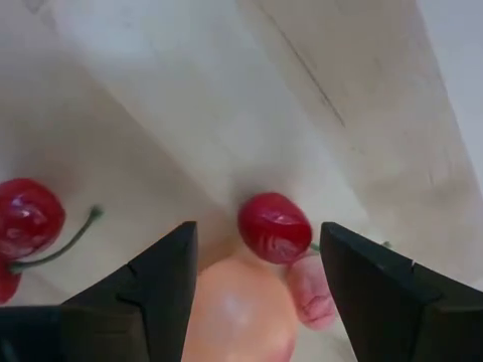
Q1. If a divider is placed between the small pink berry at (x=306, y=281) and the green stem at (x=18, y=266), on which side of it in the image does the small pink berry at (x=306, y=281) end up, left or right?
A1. Right.

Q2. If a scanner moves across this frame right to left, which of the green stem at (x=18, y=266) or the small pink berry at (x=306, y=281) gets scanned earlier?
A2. The small pink berry.

